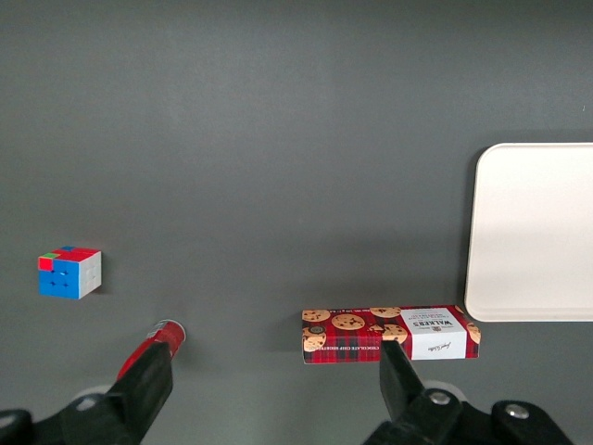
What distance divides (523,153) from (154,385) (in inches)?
21.59

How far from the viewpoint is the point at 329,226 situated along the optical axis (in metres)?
0.525

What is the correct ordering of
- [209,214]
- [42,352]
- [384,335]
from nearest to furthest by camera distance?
[384,335]
[209,214]
[42,352]

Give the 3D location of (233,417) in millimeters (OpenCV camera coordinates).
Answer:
(-109, 312, 586)

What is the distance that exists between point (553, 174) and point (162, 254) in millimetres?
577

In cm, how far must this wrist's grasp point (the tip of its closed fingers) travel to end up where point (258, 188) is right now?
36.8

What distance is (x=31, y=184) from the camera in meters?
0.510

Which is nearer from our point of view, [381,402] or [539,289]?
[539,289]

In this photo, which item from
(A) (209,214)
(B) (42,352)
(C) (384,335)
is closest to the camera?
(C) (384,335)

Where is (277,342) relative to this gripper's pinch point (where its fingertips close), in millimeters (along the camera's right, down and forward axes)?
(-22, 127, 397)

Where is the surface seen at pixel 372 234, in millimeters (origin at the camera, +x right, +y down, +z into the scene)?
(107, 10, 529)

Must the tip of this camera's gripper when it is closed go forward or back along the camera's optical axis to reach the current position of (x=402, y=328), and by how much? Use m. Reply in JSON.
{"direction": "forward", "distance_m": 0.320}

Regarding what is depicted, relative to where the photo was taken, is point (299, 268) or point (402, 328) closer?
point (402, 328)

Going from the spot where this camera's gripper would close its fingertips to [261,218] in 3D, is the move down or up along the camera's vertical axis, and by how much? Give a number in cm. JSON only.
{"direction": "up", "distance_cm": 6.5}

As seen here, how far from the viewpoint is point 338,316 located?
52.0 cm

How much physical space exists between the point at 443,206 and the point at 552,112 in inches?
7.59

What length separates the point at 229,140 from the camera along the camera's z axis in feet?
1.641

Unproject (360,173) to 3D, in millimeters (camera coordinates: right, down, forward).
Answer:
(87, -76, 511)

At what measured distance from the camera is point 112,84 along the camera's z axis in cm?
48.6

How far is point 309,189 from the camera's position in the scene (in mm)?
514

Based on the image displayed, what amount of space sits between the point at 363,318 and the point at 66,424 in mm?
453

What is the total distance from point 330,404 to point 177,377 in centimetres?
25.0

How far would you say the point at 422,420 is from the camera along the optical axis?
93mm

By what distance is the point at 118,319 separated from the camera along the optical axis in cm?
54.9

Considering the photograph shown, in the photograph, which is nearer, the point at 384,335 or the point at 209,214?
the point at 384,335

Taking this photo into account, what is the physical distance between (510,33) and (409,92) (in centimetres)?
15.0

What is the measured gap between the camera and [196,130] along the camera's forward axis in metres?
0.497
